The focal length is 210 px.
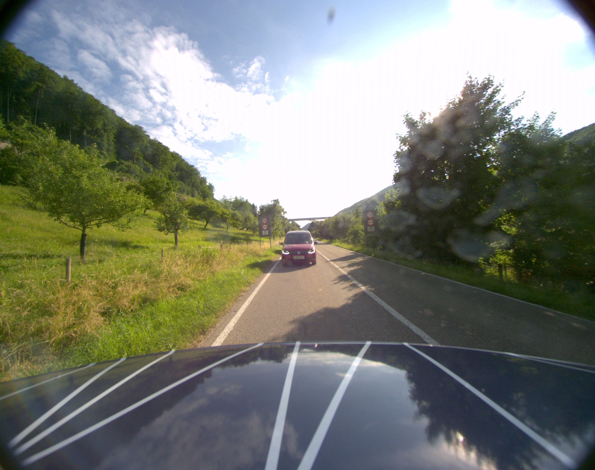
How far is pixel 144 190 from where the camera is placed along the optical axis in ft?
98.8

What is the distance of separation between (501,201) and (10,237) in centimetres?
2455

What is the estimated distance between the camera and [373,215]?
1743 cm

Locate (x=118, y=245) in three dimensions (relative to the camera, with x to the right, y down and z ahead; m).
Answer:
(-13.39, 0.62, 15.53)

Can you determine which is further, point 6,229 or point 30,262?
point 6,229

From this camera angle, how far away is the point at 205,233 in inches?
1395

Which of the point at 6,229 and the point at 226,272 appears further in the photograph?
the point at 6,229

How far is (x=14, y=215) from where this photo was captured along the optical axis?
17.2 metres

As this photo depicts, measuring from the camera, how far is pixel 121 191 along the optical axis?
829cm

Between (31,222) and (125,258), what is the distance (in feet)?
40.7

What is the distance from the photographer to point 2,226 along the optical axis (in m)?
13.6

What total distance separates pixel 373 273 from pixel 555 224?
5042 millimetres

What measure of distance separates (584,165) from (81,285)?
14172mm

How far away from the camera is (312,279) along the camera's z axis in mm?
7779

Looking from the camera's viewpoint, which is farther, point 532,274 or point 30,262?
point 30,262

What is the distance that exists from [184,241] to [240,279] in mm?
20674

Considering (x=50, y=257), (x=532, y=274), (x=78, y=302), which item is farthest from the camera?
(x=50, y=257)

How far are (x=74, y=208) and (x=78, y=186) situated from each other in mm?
887

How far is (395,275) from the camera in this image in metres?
8.08

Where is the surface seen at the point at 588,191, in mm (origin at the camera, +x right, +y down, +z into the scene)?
(7879, -1253, 5686)

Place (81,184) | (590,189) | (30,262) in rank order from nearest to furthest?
(590,189), (81,184), (30,262)

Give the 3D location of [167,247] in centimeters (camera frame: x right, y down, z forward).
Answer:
(-1276, 101, 2029)

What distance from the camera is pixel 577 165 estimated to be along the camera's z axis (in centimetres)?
641
